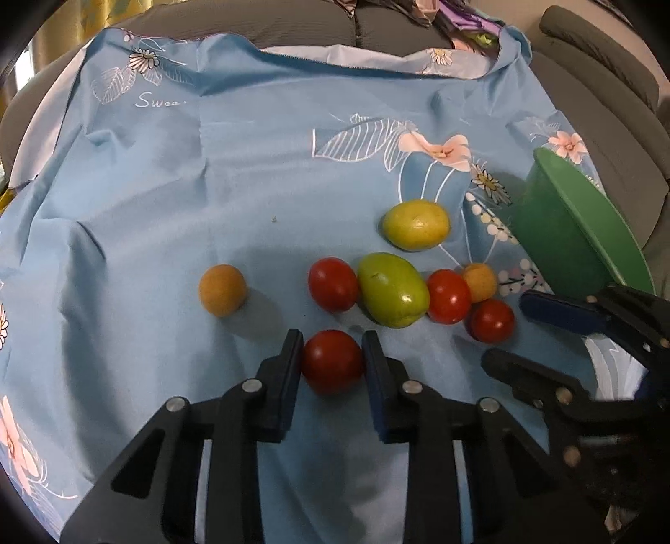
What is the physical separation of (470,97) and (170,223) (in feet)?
1.943

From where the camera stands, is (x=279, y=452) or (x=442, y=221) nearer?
(x=279, y=452)

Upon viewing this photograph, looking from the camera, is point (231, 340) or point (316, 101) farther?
point (316, 101)

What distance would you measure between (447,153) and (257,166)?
17.5 centimetres

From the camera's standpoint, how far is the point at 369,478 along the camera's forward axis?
0.094 meters

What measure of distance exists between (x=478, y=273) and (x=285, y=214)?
0.439 ft

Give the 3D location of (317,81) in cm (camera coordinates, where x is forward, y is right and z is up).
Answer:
(33.4, -3.0, 31.4)

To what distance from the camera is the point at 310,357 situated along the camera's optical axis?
0.105 metres

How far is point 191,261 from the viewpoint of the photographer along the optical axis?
142 millimetres

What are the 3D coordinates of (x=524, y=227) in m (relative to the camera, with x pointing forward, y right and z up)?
(0.165, 0.153, 0.038)

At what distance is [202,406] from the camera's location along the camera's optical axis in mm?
70

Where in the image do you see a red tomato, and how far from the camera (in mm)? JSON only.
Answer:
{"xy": [332, 360], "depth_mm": 102}

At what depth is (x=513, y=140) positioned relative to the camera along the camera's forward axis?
397mm

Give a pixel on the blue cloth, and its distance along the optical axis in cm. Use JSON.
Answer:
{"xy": [209, 167], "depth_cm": 14.9}

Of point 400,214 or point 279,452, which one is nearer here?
point 279,452

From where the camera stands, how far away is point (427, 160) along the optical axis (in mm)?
183

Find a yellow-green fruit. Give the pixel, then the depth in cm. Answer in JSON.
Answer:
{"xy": [415, 224], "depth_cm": 15.0}

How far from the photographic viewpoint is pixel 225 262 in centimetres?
14.7

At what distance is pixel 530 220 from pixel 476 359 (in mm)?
117

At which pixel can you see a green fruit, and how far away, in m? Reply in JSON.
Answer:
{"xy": [391, 295], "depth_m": 0.122}

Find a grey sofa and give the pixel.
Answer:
(314,21)

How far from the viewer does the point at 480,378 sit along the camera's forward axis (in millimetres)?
127
